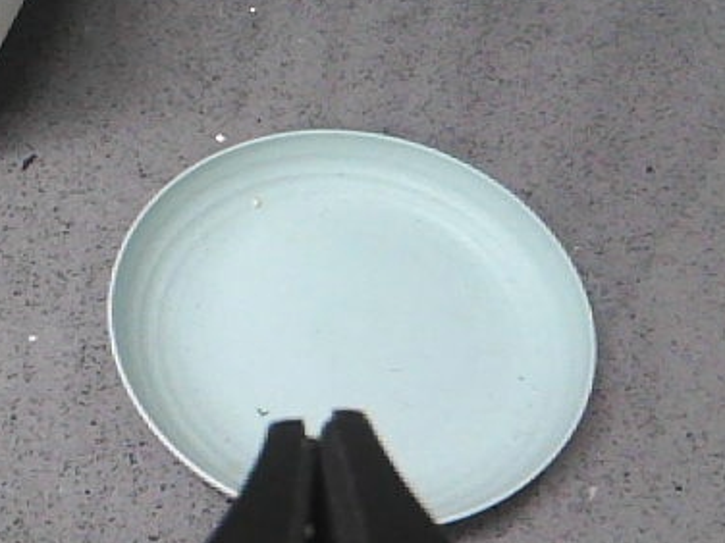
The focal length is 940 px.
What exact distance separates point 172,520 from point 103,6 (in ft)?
1.03

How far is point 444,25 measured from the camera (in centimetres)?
56.6

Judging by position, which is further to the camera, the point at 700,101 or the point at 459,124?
the point at 700,101

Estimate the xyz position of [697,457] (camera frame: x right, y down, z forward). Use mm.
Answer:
(137, 76, 401)

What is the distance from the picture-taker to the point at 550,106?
0.53 meters

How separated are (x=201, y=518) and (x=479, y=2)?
14.66 inches

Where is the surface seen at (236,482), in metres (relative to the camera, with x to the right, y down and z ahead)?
(-0.046, 0.076, 0.343)

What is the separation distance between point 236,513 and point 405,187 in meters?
0.38

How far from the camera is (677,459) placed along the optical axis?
1.311ft

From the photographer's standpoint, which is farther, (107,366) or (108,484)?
(107,366)

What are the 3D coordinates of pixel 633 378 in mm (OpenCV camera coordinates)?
(118, 46, 422)

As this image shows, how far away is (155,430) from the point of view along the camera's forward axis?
342mm

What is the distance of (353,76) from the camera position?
20.63 inches

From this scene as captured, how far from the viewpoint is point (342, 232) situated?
443 mm

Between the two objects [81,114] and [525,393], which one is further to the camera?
[81,114]

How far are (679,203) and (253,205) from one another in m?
0.22

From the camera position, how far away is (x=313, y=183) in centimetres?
45.5

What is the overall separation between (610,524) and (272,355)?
149 millimetres

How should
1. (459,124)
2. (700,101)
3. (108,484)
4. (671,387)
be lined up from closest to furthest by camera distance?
(108,484) < (671,387) < (459,124) < (700,101)

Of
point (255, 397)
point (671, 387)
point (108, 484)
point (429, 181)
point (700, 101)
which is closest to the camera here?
point (108, 484)

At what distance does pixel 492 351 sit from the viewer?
41.4cm

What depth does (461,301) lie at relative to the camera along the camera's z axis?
42.8 centimetres
